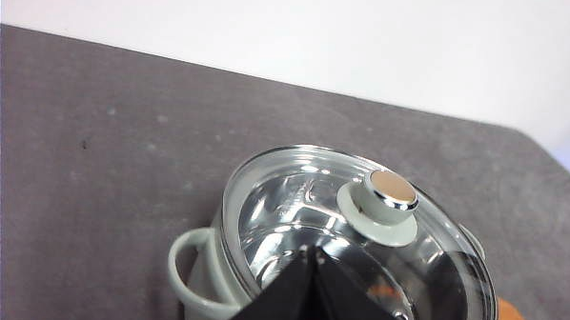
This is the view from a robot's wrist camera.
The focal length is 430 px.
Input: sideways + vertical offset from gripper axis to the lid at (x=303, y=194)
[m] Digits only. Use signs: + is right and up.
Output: (-0.008, -0.098)
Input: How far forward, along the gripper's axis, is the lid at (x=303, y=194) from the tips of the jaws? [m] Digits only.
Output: 0.280
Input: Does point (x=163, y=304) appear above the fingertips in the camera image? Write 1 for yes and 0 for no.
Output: 0
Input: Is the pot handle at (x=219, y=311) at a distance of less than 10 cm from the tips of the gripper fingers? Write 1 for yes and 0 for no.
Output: 0
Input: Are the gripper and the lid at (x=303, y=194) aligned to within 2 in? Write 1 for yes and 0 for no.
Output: 0
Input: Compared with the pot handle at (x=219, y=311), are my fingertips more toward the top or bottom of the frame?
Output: top
